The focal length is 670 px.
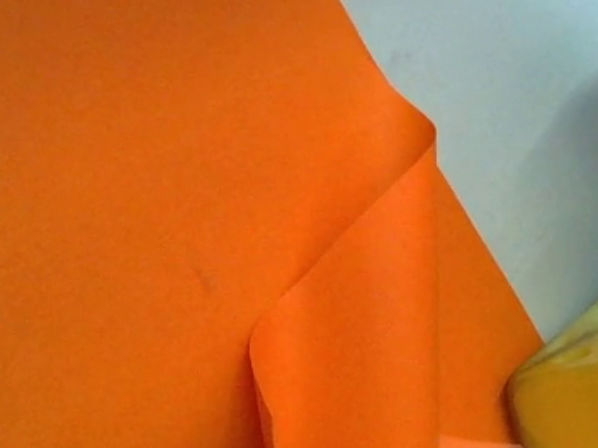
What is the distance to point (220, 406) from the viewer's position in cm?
9.5

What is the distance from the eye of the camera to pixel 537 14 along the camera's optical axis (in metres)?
0.159

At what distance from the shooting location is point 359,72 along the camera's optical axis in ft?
0.404

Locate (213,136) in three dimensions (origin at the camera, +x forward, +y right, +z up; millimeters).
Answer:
(103, -13, 13)

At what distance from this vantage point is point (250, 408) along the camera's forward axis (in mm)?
98

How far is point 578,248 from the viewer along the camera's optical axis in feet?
0.495

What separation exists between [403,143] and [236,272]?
0.044m

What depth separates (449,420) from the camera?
120mm

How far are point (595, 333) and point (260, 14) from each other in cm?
8.3

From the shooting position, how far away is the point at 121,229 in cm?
9.2

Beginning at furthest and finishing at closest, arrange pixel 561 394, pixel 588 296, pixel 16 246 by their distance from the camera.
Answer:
pixel 588 296 → pixel 561 394 → pixel 16 246

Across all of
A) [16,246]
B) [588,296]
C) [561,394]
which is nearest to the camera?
[16,246]

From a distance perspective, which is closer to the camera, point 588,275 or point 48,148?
point 48,148

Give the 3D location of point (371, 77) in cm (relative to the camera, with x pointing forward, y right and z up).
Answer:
(12.5, 1.3, 2.7)

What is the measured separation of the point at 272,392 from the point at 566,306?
0.249 ft

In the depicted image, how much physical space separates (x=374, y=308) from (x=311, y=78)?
4.1 centimetres

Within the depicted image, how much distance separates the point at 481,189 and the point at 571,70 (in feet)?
0.157

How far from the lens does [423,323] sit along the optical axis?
0.385 ft

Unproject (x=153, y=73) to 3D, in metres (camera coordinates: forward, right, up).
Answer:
(0.100, -0.022, 0.022)

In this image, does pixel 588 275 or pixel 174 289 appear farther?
pixel 588 275

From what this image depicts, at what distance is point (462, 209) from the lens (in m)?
0.132

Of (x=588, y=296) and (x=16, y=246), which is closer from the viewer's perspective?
(x=16, y=246)

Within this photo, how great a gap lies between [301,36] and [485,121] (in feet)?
0.151
